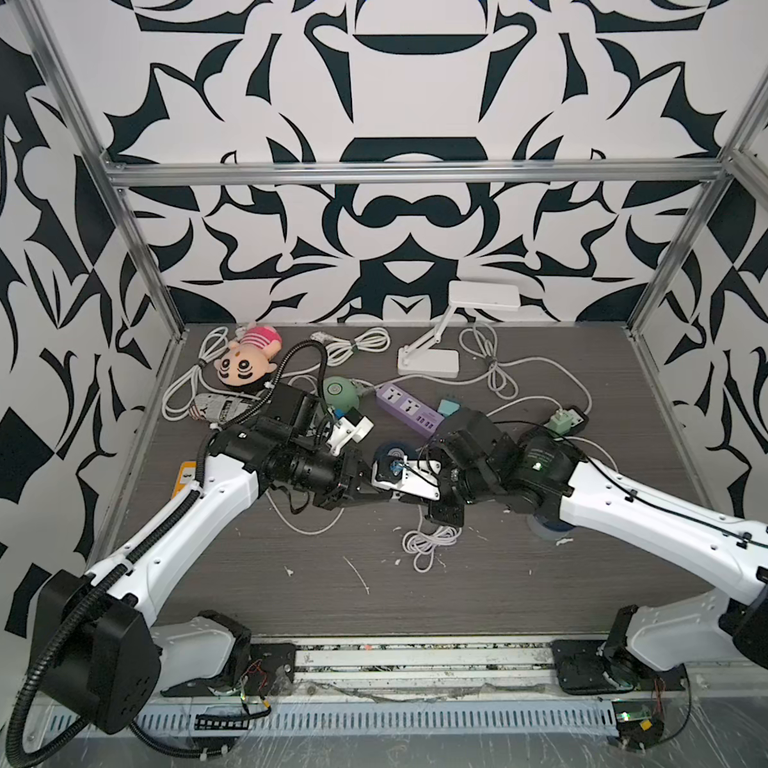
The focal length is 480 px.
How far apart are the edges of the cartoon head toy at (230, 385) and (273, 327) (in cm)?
17.4
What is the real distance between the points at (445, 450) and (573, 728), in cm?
48.2
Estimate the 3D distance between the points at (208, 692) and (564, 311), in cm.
109.4
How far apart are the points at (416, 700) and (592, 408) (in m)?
0.668
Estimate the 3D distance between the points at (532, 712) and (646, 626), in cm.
23.6
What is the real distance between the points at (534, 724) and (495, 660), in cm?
9.4
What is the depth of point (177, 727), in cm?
71.0
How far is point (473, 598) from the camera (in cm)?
82.1
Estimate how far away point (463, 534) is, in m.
0.872
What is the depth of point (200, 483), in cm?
50.2
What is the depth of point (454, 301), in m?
0.952
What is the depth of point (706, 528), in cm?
45.4
